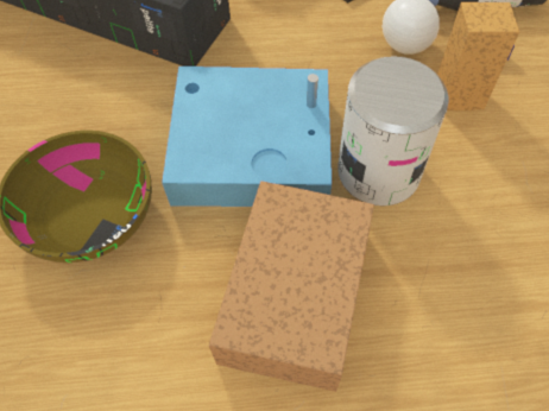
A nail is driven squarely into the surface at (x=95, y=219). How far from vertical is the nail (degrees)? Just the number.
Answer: 0
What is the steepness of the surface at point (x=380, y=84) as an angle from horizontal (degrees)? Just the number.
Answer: 0
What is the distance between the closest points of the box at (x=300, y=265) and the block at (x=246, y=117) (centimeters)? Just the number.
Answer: 0.6
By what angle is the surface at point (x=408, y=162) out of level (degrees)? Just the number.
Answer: 90
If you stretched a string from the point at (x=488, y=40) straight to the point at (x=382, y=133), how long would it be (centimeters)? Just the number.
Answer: 14.6
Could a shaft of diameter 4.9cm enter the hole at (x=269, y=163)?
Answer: no
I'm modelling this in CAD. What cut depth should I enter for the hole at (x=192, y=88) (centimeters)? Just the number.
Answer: 0.9
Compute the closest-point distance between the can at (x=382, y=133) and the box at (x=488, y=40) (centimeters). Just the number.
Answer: 5.9
